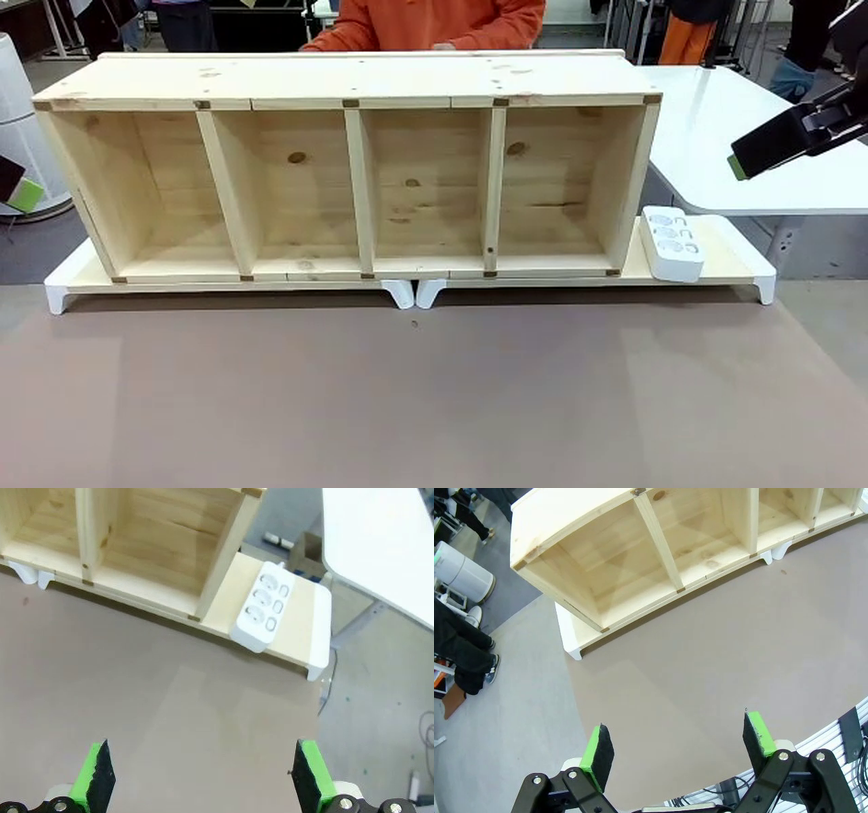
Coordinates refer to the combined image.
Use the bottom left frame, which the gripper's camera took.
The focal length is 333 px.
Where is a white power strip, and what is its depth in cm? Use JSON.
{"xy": [268, 605], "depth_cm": 56.0}
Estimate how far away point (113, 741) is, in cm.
50.3
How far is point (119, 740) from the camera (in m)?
0.506
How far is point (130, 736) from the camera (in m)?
0.512
